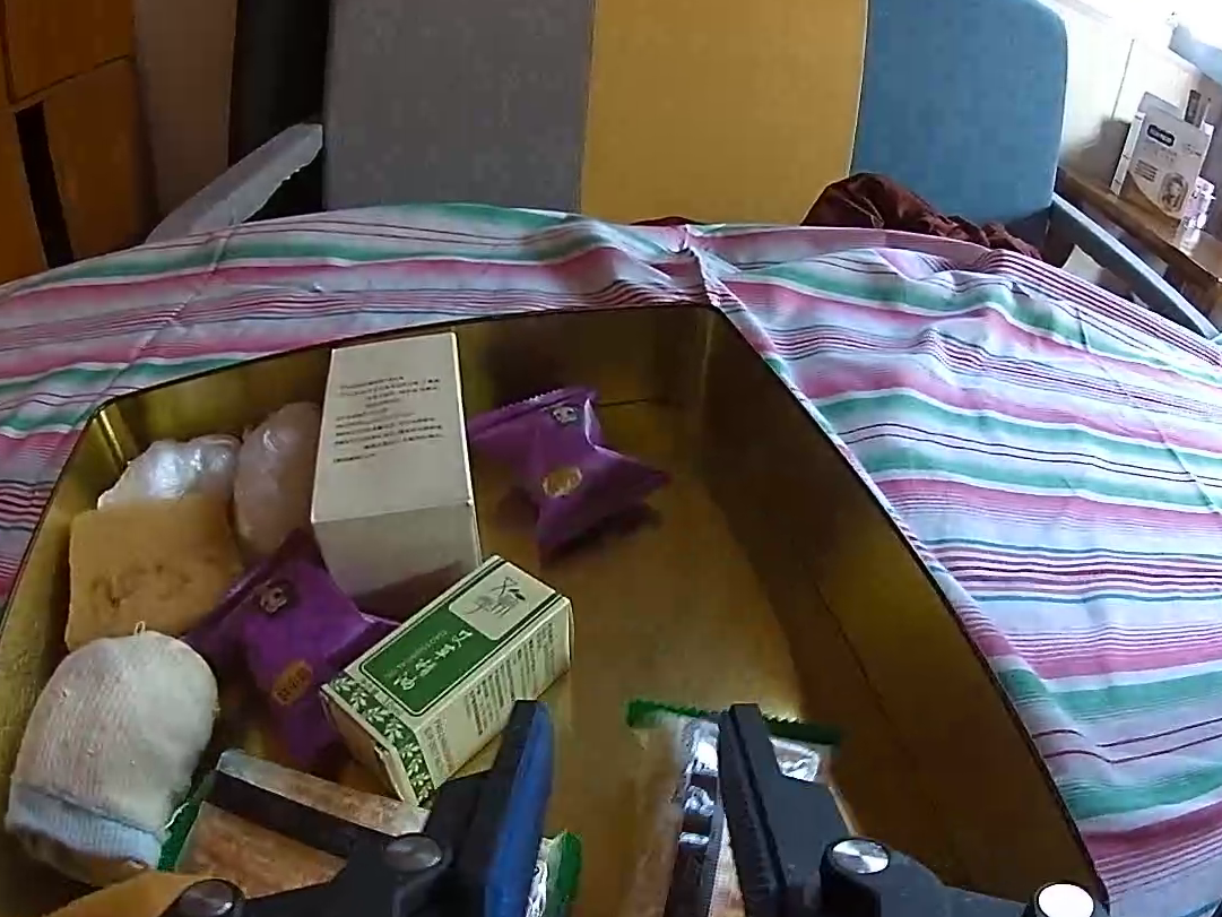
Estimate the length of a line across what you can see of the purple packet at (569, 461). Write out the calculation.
Real span ≈ 5.6 cm
Endpoints: (530, 398), (607, 520)
Apparent span = √((607 - 530)² + (520 - 398)²) = 144 px
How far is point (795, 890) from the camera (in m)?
0.074
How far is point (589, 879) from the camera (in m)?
0.171
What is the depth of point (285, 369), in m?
0.249
